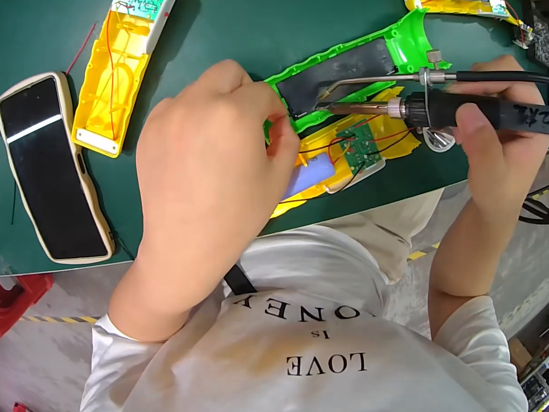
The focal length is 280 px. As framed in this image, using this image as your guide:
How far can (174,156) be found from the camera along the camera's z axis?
118 millimetres

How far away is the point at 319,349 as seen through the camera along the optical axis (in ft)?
0.67

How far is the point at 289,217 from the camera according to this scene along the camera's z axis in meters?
0.23

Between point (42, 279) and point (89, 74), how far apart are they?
4.620 feet

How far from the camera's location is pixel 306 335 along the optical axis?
8.79 inches

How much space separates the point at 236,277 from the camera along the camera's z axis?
0.33 metres

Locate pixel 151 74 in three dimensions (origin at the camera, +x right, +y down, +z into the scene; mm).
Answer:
(-83, -89, 162)

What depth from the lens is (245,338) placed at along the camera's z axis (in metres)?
0.22

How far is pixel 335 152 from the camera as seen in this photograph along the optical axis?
0.616 ft

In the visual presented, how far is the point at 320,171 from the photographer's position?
186 mm

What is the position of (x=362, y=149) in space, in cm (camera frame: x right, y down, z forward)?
(6.3, -3.9, 18.9)

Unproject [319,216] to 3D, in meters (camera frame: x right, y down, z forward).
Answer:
(0.038, 0.009, 0.237)

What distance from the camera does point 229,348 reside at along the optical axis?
0.20 m
